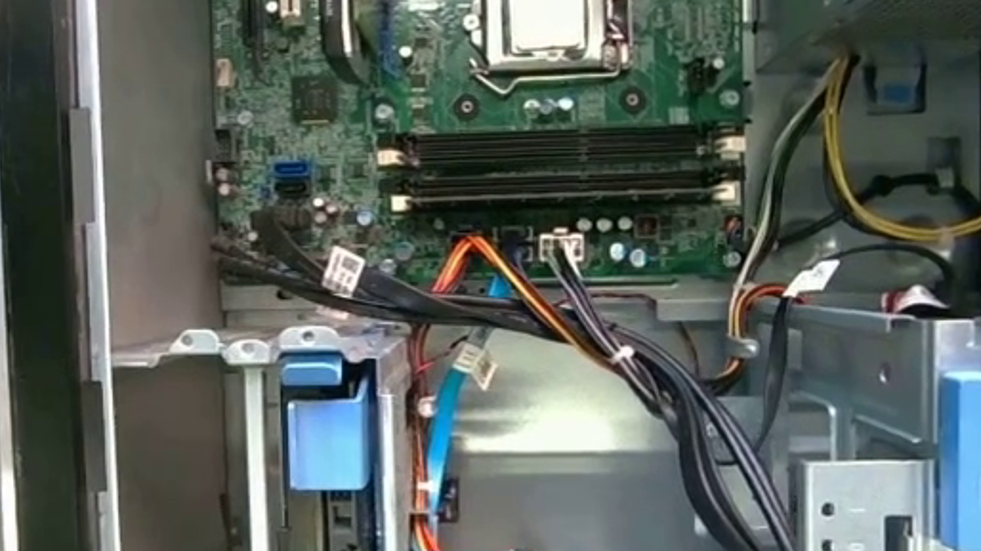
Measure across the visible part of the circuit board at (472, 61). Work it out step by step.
Real size ≈ 24.2 cm
Edges: (216, 61), (741, 61)
Size in pixels = 741 - 216 = 525 px
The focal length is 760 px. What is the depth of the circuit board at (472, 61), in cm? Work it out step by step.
Depth = focal length · real size / size in pixels = 760 · 24.2 / 525 = 35.0 cm
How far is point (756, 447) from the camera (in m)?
0.275
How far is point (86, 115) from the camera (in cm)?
20.8
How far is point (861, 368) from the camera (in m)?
0.239
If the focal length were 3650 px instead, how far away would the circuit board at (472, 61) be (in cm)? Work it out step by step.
Depth = focal length · real size / size in pixels = 3650 · 24.2 / 525 = 168.2 cm
